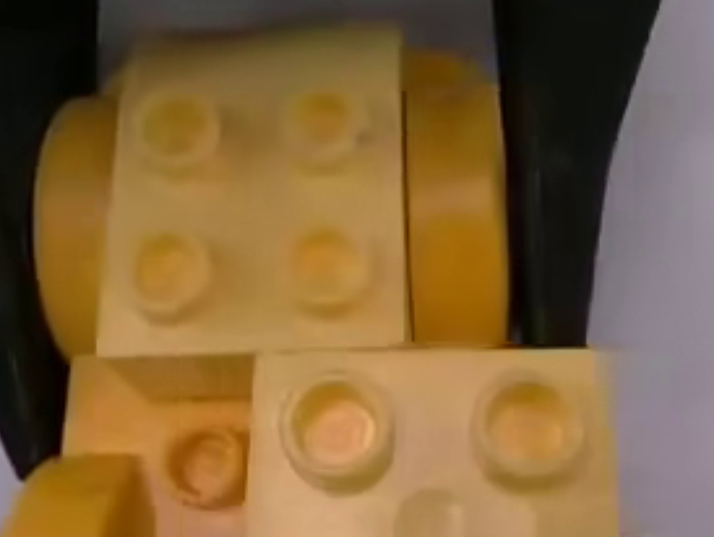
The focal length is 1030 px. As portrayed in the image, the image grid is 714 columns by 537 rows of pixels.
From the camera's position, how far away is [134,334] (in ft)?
0.35

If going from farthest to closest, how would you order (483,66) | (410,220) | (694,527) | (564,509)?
(483,66)
(694,527)
(410,220)
(564,509)

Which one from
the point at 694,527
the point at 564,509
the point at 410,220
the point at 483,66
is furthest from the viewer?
the point at 483,66

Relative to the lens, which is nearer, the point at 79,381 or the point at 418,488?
the point at 418,488

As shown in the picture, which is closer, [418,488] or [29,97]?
[418,488]

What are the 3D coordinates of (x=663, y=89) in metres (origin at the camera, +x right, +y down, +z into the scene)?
(0.047, -0.028, 0.154)

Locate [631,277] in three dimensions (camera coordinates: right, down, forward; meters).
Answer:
(0.039, 0.001, 0.144)

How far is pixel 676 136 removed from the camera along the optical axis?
0.496 ft

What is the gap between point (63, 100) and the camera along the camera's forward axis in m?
0.13

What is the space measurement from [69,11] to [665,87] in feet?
0.29

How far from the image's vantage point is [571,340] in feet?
0.39

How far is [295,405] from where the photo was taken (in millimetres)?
91

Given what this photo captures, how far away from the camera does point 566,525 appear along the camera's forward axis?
86mm

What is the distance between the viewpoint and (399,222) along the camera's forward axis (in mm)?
107

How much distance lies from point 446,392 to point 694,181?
75 mm

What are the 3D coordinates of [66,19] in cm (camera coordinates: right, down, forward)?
(-3.8, -3.3, 13.5)

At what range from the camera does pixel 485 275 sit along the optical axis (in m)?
0.11

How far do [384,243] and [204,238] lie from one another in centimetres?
1.9

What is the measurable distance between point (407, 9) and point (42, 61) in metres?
0.06

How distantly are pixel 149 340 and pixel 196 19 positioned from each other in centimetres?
7.7

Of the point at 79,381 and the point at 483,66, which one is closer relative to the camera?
the point at 79,381

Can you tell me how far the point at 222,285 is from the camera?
107 millimetres
